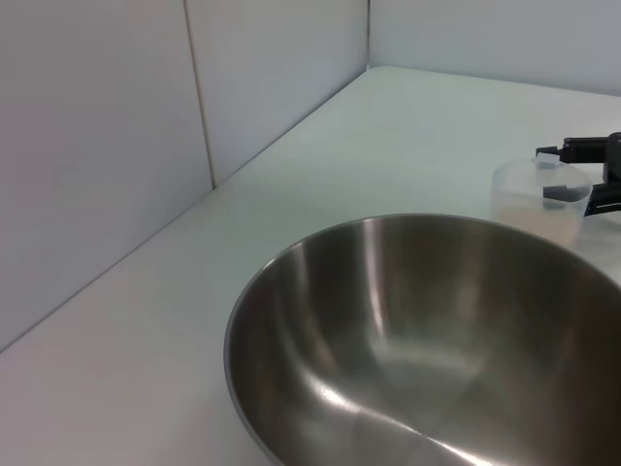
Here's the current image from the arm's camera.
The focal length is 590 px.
1. Tell me if point (107, 416) is farther away than point (49, 280).
no
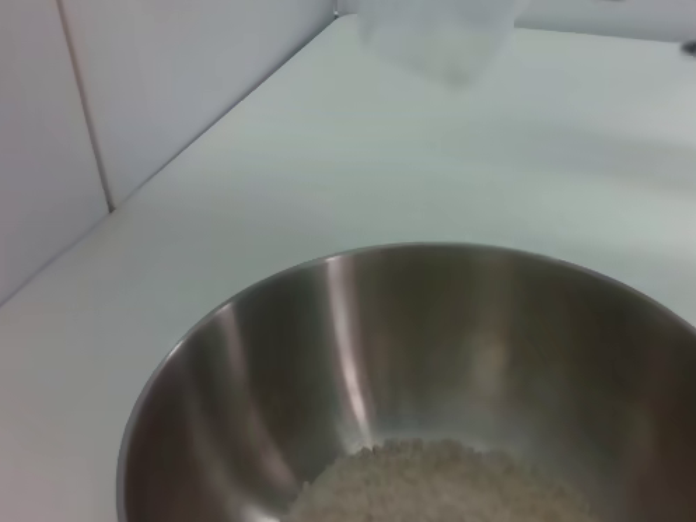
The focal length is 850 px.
2. Tell me if point (604, 447) is farther away than point (602, 261).
no
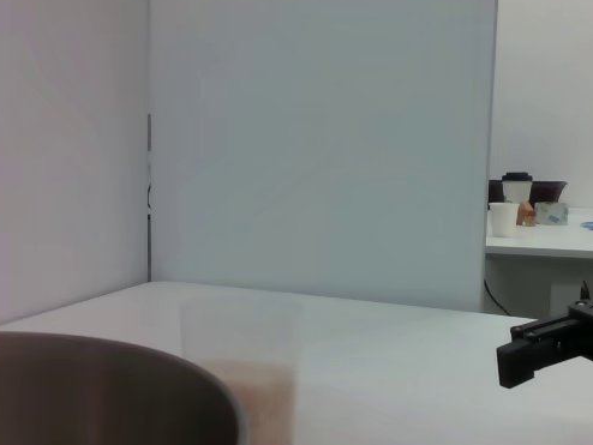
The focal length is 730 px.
3. Tell me if point (180, 270) is farther away than point (421, 394).
yes
